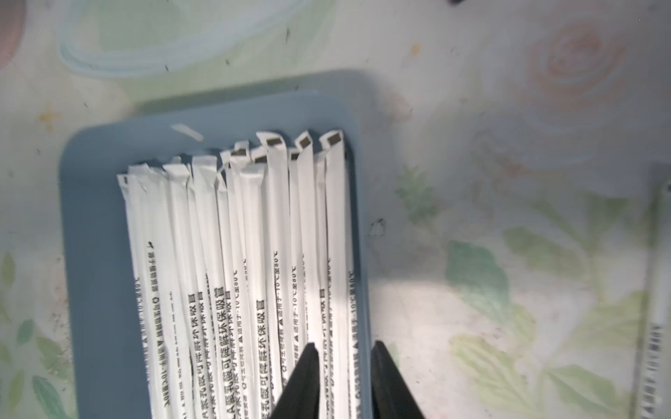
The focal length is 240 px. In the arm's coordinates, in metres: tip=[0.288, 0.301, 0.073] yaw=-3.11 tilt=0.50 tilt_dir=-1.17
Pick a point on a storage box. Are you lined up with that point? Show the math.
Storage box: at (98, 224)
Where the gripper would land: (355, 302)
Gap right in the image ≈ -0.169 m
Gap up in the image ≈ 0.044 m
Image right, in the arm's axes = (cos(yaw), sin(yaw)) = (cos(-3.11), sin(-3.11)) = (-1.000, -0.032)
Image up, in the arm's axes = (-sin(yaw), cos(yaw)) = (0.032, -1.000)
Move = gap right × image right + gap up × image up = -0.169 × (-1.000, -0.032) + 0.044 × (0.032, -1.000) = (0.170, -0.039) m
New position = tip + move = (0.288, 0.301) + (0.170, -0.039) = (0.458, 0.262) m
Length of the move = √(0.170² + (-0.039)²) = 0.174 m
Lined up (within 0.02 m)? 0.174 ≥ 0.02, so no
